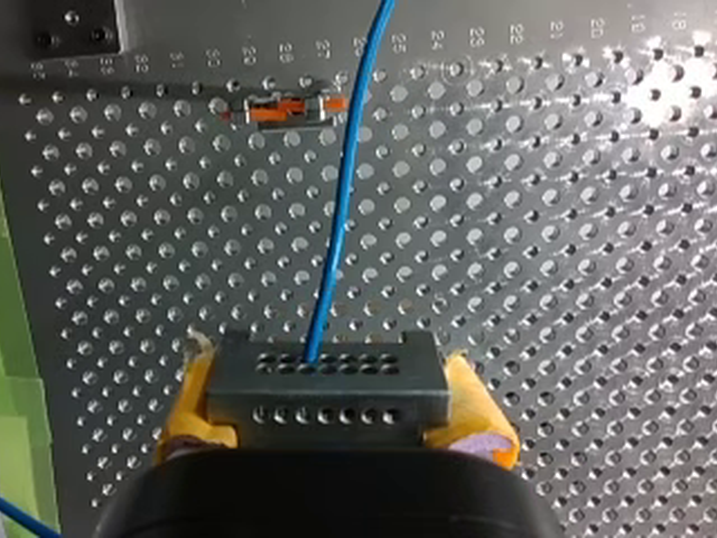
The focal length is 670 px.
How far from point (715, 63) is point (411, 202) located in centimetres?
16.7

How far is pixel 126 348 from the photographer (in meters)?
0.410

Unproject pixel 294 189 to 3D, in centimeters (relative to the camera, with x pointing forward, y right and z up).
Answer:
(38.2, -3.6, 4.5)

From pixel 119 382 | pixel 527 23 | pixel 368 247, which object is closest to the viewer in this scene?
pixel 527 23

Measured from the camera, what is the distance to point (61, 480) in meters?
0.437

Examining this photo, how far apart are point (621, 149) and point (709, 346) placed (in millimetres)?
128

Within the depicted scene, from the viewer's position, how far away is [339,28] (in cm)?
35.9

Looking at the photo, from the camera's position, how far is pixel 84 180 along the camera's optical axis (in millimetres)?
384

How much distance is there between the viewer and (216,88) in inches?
14.52

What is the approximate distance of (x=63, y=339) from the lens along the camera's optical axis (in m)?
0.411

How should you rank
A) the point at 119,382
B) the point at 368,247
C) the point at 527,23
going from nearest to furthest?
the point at 527,23, the point at 368,247, the point at 119,382

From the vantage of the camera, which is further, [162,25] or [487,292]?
[487,292]

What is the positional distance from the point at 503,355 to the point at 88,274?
0.252 m

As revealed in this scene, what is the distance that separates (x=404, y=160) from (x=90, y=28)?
183mm

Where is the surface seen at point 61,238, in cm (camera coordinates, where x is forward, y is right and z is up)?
(39.4, -17.7, 1.8)

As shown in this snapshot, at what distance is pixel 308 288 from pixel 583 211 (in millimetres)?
159

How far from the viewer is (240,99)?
0.370m

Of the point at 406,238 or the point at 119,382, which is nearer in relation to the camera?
the point at 406,238

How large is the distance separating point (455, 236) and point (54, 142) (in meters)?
0.235

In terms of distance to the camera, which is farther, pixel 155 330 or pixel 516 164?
pixel 155 330

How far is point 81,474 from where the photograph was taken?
435mm

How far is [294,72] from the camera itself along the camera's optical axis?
0.366 m

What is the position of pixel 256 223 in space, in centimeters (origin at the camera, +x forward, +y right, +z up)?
(38.7, -5.9, 2.7)
